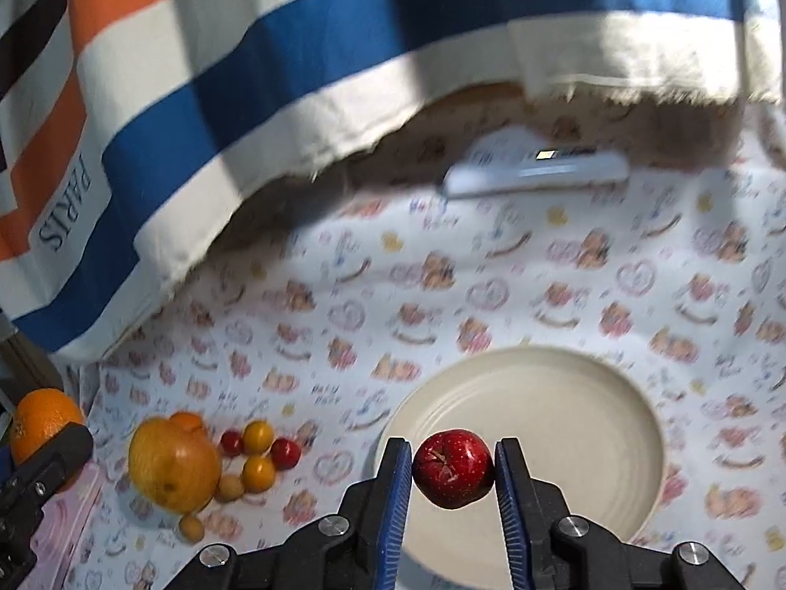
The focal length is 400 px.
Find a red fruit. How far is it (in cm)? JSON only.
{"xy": [454, 472], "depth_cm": 11.5}
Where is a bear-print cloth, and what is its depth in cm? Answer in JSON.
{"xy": [686, 281], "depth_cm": 30.0}
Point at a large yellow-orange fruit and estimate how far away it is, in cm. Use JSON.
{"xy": [175, 466], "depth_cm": 24.0}
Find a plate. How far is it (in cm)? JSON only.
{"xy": [588, 434], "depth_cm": 26.9}
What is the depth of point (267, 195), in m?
0.309
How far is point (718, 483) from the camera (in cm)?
22.4
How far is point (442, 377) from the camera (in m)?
0.316
